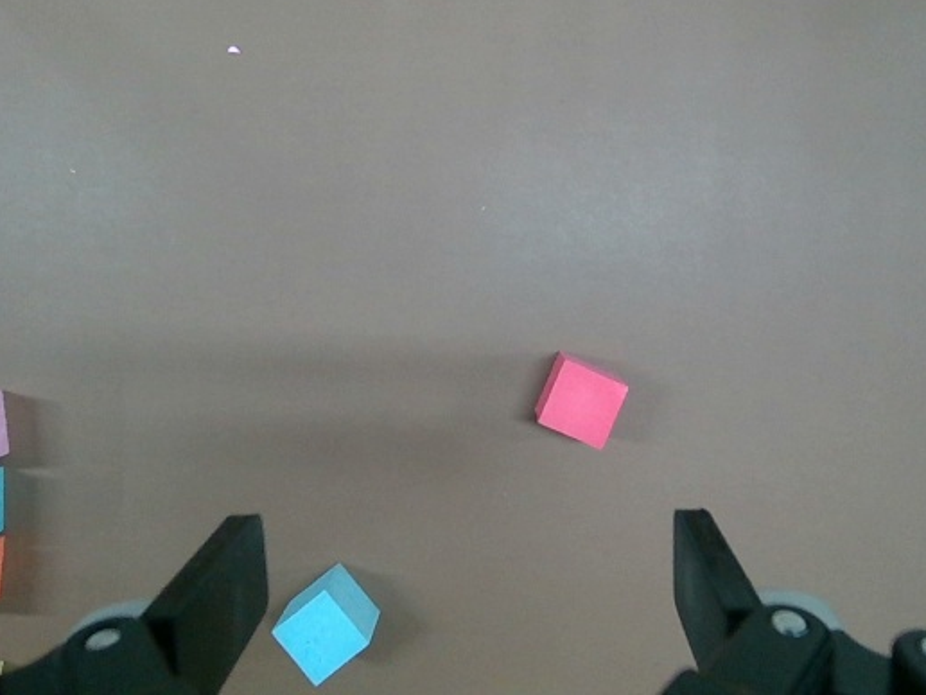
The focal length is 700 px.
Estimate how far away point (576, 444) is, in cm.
64.5
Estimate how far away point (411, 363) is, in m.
0.643
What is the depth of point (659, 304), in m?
0.645
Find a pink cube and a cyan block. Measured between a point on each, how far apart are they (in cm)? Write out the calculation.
Pink cube: pixel (582, 397), depth ≈ 58.5 cm
Cyan block: pixel (327, 624), depth ≈ 58.2 cm
Difference across the image ≈ 28.8 cm
Depth difference = 58.5 - 58.2 = 0.3 cm
Total distance = √(difference across the image² + depth difference²) = √(28.8² + 0.3²) = 28.8 cm
